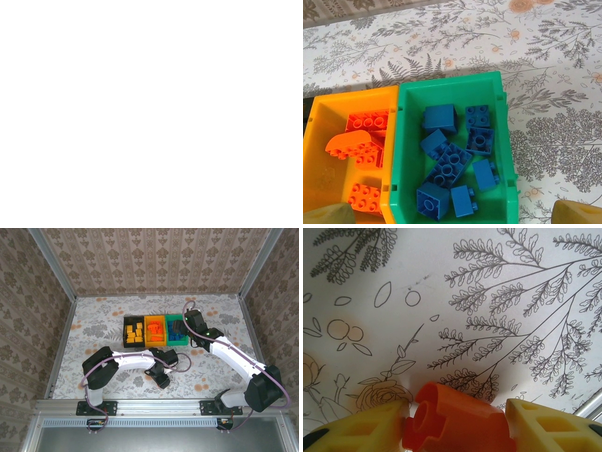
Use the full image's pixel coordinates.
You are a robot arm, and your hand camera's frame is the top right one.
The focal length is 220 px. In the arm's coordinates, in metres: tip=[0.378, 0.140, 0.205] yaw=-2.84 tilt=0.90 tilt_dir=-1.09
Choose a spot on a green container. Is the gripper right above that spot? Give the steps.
Green container: at (455, 86)
Spot straight below the gripper: (484, 223)
Offset right in the picture ~ -0.020 m
Offset up in the picture ~ 0.147 m
Picture right, in the arm's axes = (cos(yaw), sin(yaw)) = (cos(-2.84), sin(-2.84)) = (-0.955, -0.297)
Picture up, in the arm's axes = (-sin(yaw), cos(yaw)) = (0.297, -0.955)
Move = offset right * picture right + offset up * picture up = -0.020 * (-0.955, -0.297) + 0.147 * (0.297, -0.955) = (0.063, -0.134) m
Target = tip + move = (0.378, 0.140) + (0.063, -0.134) = (0.441, 0.006) m
Length of the move = sqrt(0.063**2 + (-0.134)**2) = 0.148 m
Lined up (within 0.02 m)? 0.148 >= 0.02, so no
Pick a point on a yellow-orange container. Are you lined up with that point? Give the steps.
Yellow-orange container: at (318, 162)
Spot straight below the gripper: (484, 223)
Offset right in the picture ~ -0.198 m
Offset up in the picture ~ 0.073 m
Picture right, in the arm's axes = (cos(yaw), sin(yaw)) = (cos(-2.84), sin(-2.84)) = (-0.955, -0.297)
Picture up, in the arm's axes = (-sin(yaw), cos(yaw)) = (0.297, -0.955)
Move = offset right * picture right + offset up * picture up = -0.198 * (-0.955, -0.297) + 0.073 * (0.297, -0.955) = (0.211, -0.011) m
Target = tip + move = (0.378, 0.140) + (0.211, -0.011) = (0.589, 0.129) m
Length of the move = sqrt(0.211**2 + (-0.011)**2) = 0.211 m
Lined up (within 0.02 m)? 0.211 >= 0.02, so no
